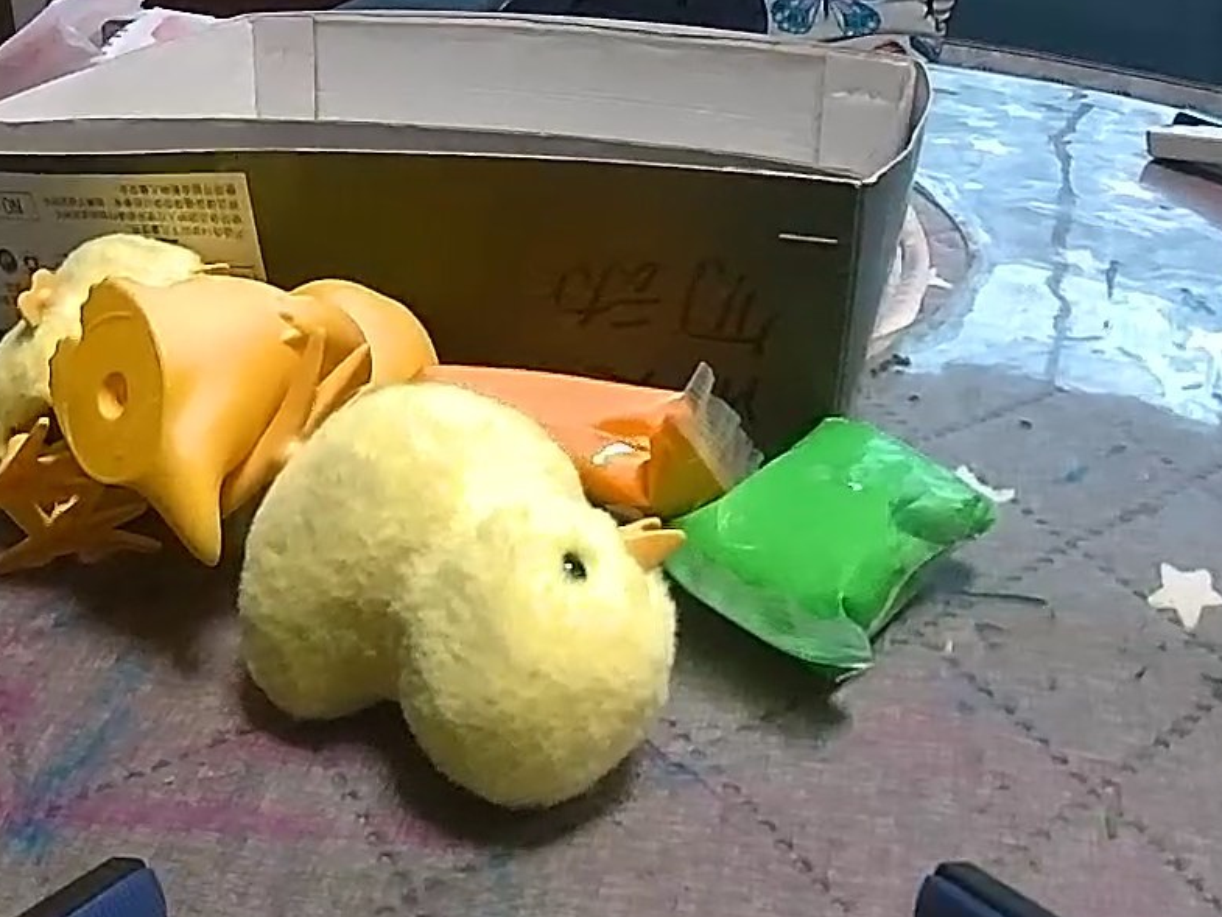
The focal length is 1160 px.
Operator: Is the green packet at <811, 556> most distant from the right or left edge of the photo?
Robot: left
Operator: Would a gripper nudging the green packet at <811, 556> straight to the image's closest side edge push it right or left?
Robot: right
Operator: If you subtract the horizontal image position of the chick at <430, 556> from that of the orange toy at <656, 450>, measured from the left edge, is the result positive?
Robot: yes
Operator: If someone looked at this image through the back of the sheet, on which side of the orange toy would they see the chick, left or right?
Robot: right
